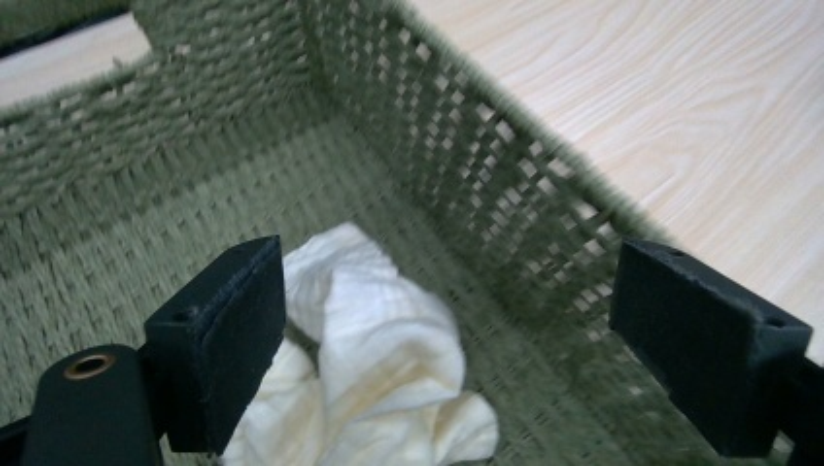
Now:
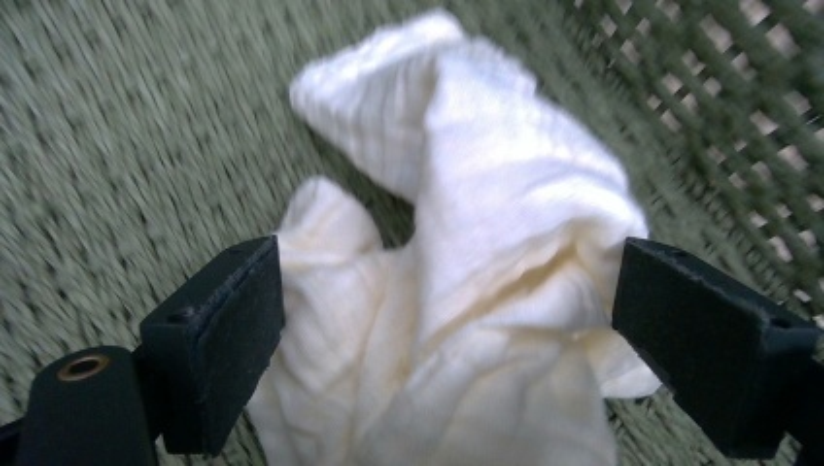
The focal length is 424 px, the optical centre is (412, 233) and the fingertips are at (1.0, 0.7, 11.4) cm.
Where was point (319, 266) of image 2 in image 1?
[277, 392]
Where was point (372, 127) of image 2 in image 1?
[304, 305]
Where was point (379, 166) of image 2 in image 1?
[310, 327]
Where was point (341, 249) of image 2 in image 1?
[289, 380]
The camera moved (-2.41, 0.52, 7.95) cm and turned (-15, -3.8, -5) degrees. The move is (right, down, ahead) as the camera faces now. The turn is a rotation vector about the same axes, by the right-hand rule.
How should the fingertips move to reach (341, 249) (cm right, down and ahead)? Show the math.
Match in image 1: (289, 380)
Lens distortion: small
Corrected for the turn = (289, 380) rotated by (15, 3.8, 5) degrees = (318, 253)
Disparity in x = 318 - 341 = -23 px
Pixels from centre = 318 - 412 = -94 px
Depth = (focal length · move right - pixels from centre · move ahead) / disparity = (424 · (-2.41) - (-94) · 7.95) / (-23) = (-1021.84 - (-747.3)) / (-23) = -274.54 / (-23) = 11.9 cm
Right of the camera = (x - centre x) · depth / focal length = (341 - 412) · 11.9 / 424 = -2.0 cm
Down from the camera = (y - centre y) · depth / focal length = (249 - 233) · 11.9 / 424 = 0.4 cm
From the fingertips = (right, down, depth) - fingertips = (-2.0, 0.4, 11.9) - (1.0, 0.7, 11.4) = (-3.0, -0.3, 0.5) cm
Between the fingers? maybe
